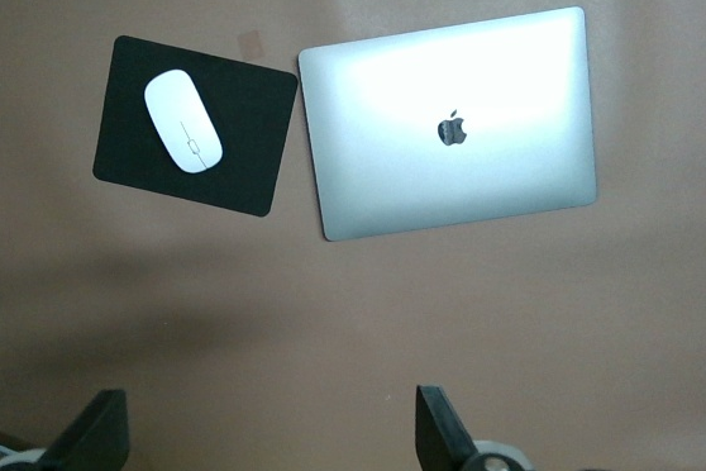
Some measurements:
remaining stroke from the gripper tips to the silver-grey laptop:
0.375 meters
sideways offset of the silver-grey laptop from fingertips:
right by 0.173 meters
